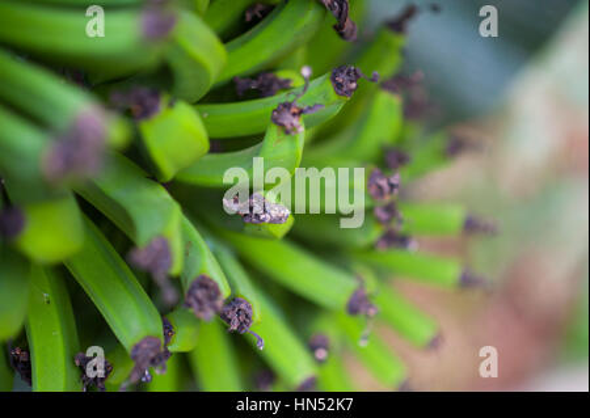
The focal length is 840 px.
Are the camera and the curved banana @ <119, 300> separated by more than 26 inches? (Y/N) N.
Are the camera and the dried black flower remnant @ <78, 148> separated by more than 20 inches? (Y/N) N.
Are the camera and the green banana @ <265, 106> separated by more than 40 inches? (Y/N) N.
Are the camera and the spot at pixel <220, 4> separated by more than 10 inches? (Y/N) Y.
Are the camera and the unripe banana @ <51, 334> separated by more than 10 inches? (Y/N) Y.
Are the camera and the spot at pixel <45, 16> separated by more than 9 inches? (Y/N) Y.
